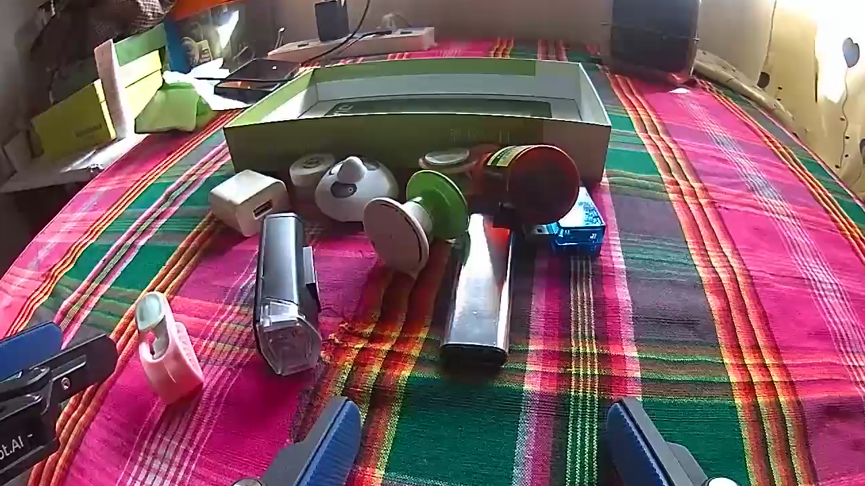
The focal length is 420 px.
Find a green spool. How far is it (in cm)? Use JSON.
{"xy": [439, 202], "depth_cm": 17.0}
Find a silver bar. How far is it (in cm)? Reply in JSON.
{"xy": [479, 293], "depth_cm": 14.7}
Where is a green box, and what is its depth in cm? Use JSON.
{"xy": [414, 133], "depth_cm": 21.4}
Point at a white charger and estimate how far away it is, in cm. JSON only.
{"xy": [248, 200], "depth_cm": 18.1}
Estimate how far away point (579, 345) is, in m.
0.143
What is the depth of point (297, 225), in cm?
15.8
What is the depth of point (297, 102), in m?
0.302
